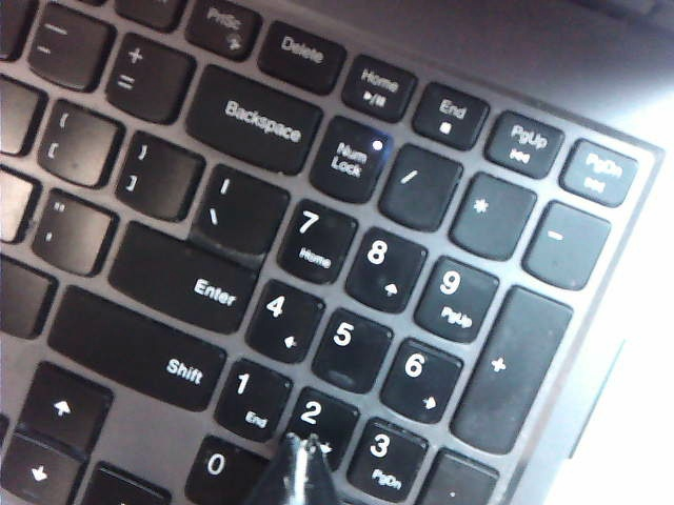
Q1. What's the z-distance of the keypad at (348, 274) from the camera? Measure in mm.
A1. Close to 103 millimetres.

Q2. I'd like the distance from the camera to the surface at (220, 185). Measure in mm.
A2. Close to 104 millimetres.

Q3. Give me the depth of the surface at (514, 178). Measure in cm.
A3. 9.9 centimetres, roughly.

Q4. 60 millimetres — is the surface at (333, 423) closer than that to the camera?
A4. no

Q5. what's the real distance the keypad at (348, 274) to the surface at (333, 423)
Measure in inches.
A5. Somewhere around 1.3 inches.

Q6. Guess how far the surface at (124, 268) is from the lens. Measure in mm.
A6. 107 millimetres or so.

